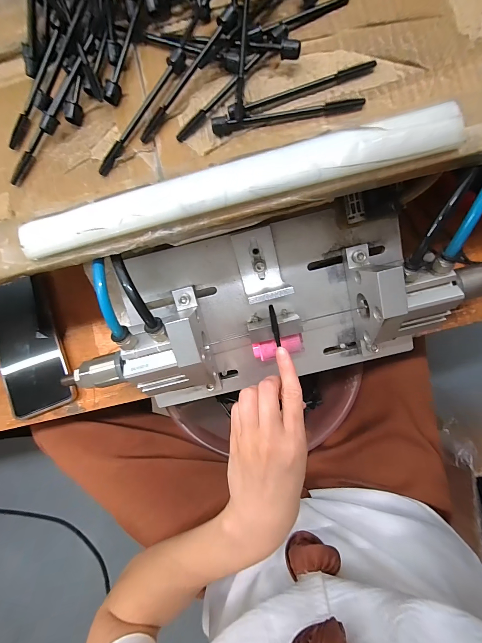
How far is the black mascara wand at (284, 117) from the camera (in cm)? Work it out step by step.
Opposite edges: (212, 128), (364, 99)
True size ≈ 10.4 cm
Size in pixels = √((364 - 212)² + (128 - 99)²) = 155 px
Focal length ≈ 290 px
Distance from the camera = focal length × true size / size in pixels = 290 × 10.4 / 155 = 19.5 cm
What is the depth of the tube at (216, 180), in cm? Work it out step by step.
Opposite edges: (19, 241), (463, 122)
True size ≈ 30.5 cm
Size in pixels = √((463 - 19)² + (241 - 122)²) = 460 px
Distance from the camera = focal length × true size / size in pixels = 290 × 30.5 / 460 = 19.2 cm
